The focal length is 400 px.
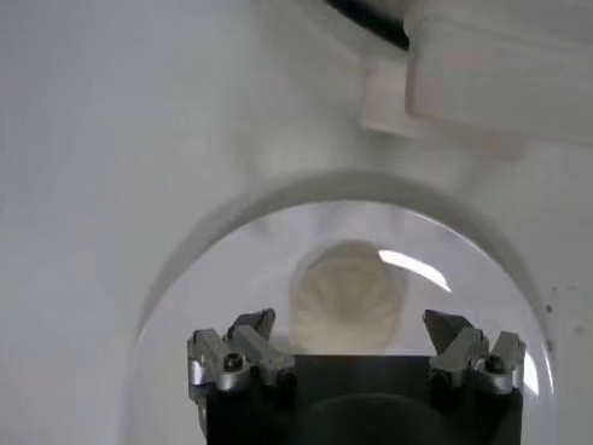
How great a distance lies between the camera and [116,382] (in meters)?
0.301

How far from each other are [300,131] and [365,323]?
151mm

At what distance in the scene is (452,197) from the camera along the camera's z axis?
11.61 inches

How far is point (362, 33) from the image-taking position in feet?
0.970

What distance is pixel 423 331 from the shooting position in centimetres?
29.0

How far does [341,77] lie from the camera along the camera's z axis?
0.296 metres

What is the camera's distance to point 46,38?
0.301 m

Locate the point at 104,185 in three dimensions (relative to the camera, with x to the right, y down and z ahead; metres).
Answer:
(-0.139, -0.027, 0.301)

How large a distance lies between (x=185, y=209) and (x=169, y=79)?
0.096 meters

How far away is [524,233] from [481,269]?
0.169 ft

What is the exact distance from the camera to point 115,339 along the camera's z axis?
0.301 m

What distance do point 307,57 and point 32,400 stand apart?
0.321 m

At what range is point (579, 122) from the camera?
0.943 ft

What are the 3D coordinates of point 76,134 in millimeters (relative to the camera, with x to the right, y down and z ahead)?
(-158, -63, 301)

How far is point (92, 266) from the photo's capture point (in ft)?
0.987

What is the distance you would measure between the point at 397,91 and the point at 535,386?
0.811 ft

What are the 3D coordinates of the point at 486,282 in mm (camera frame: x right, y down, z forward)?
(141, 45, 282)

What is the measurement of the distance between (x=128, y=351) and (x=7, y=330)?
8.6cm
